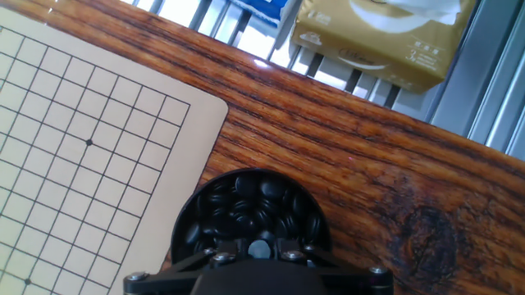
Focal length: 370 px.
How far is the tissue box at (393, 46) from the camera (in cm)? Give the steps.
Actual size ≈ 12.5 cm
Edge pixels: (304, 46), (457, 46)
Size in pixels = 457 - 304 = 153 px
Depth = focal length * actual size / size in pixels = 370 * 12.5 / 153 = 30.2 cm
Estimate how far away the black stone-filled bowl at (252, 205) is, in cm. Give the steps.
Actual size ≈ 11.4 cm
Edge pixels: (177, 218), (319, 207)
Size in pixels = sqrt((319 - 177)^2 + (218 - 207)^2) = 142 px
Depth = focal length * actual size / size in pixels = 370 * 11.4 / 142 = 29.7 cm
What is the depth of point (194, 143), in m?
0.345
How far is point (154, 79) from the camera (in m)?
0.347
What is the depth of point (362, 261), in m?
0.342
